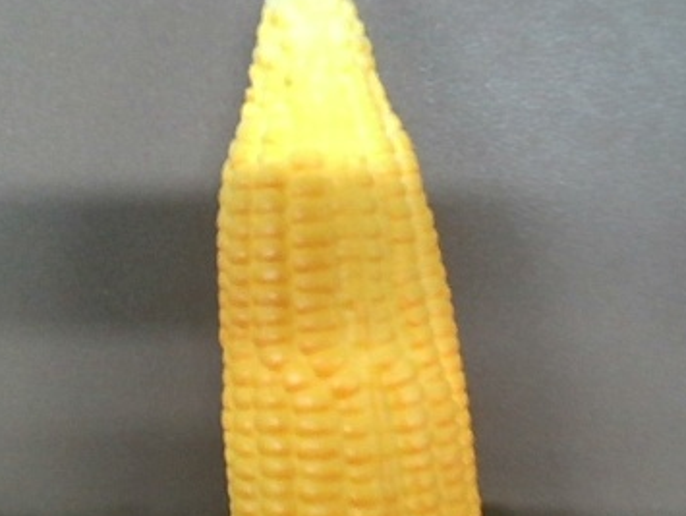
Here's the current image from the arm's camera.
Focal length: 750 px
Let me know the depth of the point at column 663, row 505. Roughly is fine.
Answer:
16 centimeters
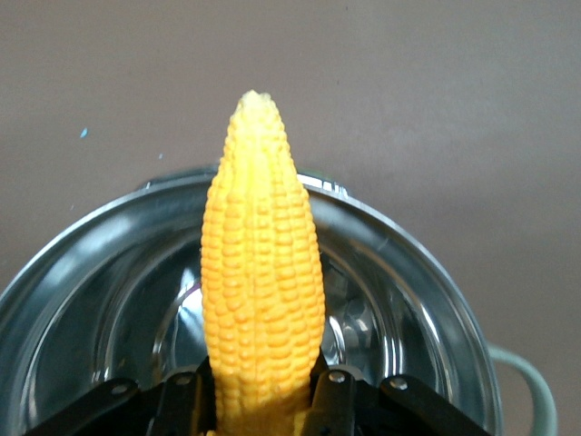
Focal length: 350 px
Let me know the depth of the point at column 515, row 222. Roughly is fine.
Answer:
29 centimeters
